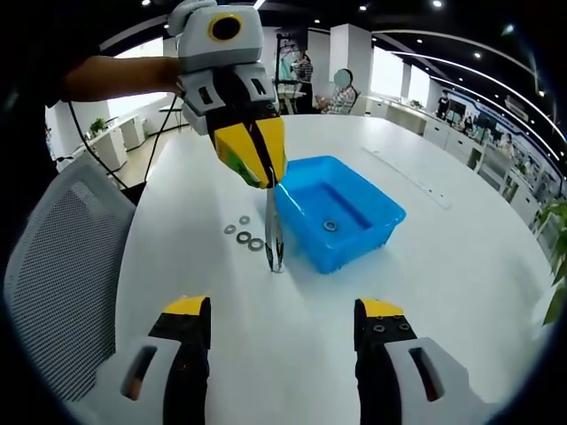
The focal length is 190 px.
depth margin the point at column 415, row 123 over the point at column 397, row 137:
70.6 inches
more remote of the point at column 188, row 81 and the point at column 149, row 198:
The point at column 149, row 198
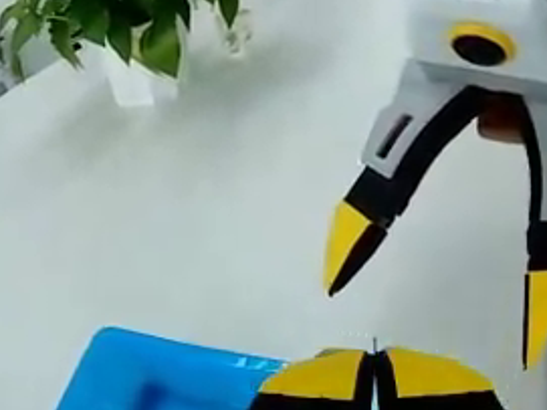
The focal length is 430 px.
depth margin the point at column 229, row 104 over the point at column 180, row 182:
5.7 inches
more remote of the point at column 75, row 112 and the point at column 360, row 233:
The point at column 75, row 112
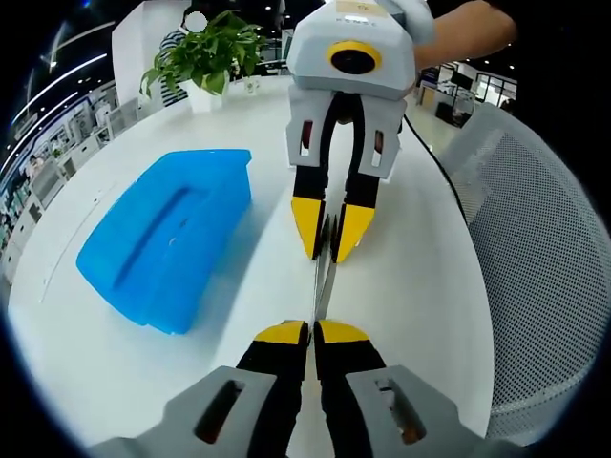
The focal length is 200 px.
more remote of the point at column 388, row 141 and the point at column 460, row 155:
The point at column 460, row 155
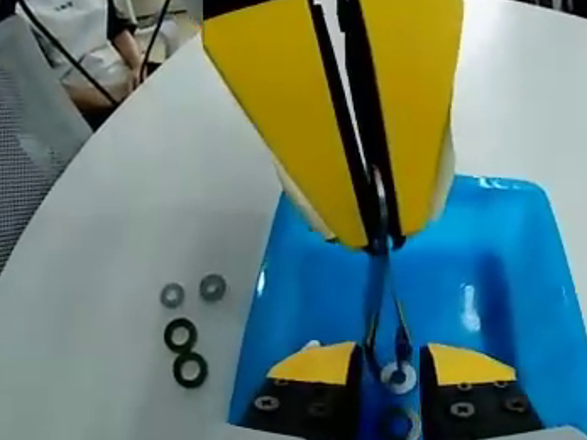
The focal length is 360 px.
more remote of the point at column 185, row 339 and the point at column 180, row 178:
The point at column 180, row 178
